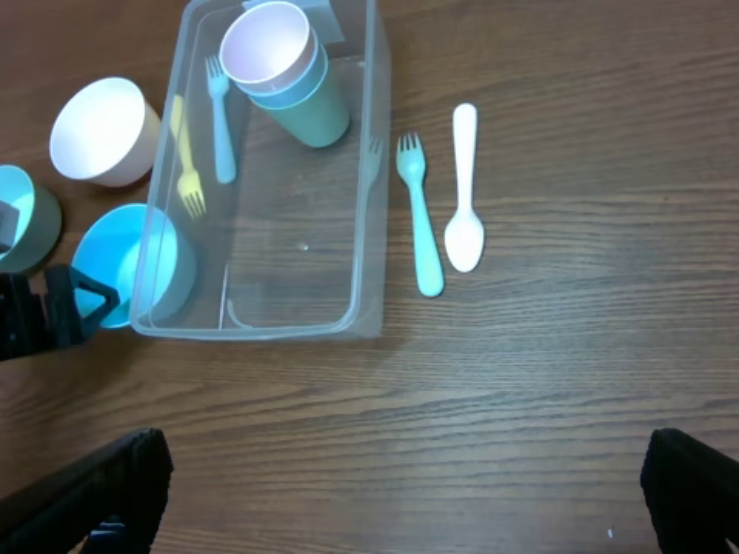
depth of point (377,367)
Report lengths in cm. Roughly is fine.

Depth: 42 cm.

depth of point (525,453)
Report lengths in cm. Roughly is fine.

Depth: 36 cm.

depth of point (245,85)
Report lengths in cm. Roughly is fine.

Depth: 39 cm.

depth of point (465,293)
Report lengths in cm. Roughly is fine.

Depth: 41 cm.

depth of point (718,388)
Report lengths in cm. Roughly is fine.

Depth: 33 cm.

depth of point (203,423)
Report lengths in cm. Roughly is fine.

Depth: 45 cm.

